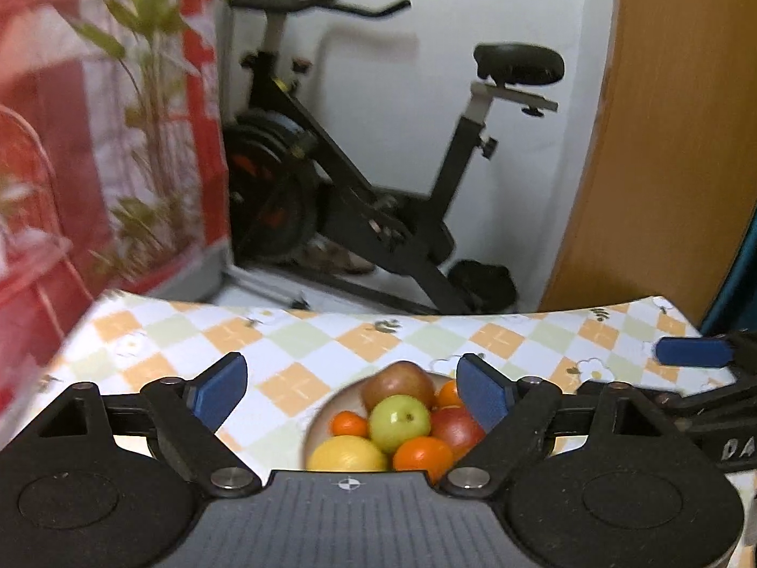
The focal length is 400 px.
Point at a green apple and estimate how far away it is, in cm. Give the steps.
Location: (400, 421)
Opposite edges: (369, 437), (425, 405)
Span in pixels = √((425 - 369)² + (437 - 405)²) = 64 px
True span ≈ 4.8 cm
Depth = focal length · true span / span in pixels = 400 · 4.8 / 64 = 30.0 cm
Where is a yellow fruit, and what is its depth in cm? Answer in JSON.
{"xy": [347, 453], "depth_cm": 27.0}
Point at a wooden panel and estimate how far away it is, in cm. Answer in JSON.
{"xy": [681, 116], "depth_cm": 39.0}
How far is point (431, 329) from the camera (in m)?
0.471
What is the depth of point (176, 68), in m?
0.798
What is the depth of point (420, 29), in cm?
101.4
